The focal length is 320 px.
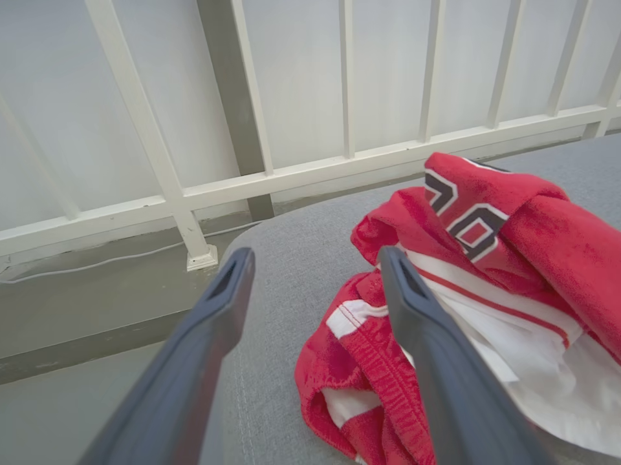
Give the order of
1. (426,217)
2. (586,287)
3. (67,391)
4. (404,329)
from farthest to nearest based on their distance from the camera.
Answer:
1. (67,391)
2. (426,217)
3. (586,287)
4. (404,329)

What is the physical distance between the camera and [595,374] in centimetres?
14.8

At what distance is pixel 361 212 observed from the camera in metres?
0.37

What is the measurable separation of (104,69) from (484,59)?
0.91m

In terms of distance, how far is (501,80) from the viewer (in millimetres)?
700

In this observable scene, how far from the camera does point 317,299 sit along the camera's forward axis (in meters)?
0.28

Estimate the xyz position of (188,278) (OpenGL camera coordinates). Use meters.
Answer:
(-0.274, -0.103, -0.706)

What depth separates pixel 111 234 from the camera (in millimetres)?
854

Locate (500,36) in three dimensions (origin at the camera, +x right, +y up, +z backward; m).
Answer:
(0.467, 0.483, -0.764)

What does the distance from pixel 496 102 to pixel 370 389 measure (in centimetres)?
78.2

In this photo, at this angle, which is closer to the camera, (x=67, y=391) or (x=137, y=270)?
(x=67, y=391)

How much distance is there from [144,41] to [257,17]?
252 mm

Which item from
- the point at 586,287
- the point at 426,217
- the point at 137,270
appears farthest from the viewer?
the point at 137,270

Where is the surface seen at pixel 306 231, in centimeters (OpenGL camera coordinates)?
(-0.4, 0.1, -36.0)

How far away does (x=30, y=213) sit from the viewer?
2.620ft

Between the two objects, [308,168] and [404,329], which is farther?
[308,168]

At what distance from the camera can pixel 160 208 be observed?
639 mm

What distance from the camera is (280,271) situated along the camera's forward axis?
31.8 cm

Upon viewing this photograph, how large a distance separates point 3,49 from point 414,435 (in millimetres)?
945

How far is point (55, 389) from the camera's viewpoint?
59.5cm

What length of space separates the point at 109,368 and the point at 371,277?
2.157 ft

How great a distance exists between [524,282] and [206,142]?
2.682 feet

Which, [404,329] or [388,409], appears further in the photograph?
[388,409]
